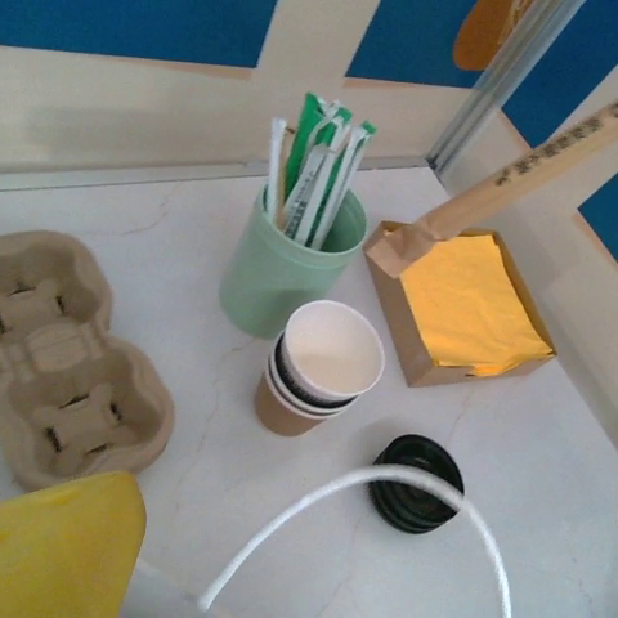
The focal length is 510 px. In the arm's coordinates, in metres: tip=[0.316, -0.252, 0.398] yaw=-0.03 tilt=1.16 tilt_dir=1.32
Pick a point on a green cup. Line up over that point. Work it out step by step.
Green cup: at (276, 276)
Going straight down, the gripper lands: below the image
Error right in the image ≈ 0.030 m
Error up in the image ≈ 0.273 m
Image right, in the arm's axes = (cos(yaw), sin(yaw)) = (cos(-0.03), sin(-0.03)) = (1.000, -0.030)
Image up, in the arm's axes = (-sin(yaw), cos(yaw)) = (0.030, 1.000)
Move = error right × image right + error up × image up = 0.030 × (1.000, -0.030) + 0.273 × (0.030, 1.000) = (0.038, 0.272) m
New position = tip + move = (0.316, -0.252) + (0.038, 0.272) = (0.354, 0.020) m
Distance to move = √(0.038² + 0.272²) = 0.275 m
Lined up before the move (within 0.02 m)? 0.275 ≥ 0.02, so no
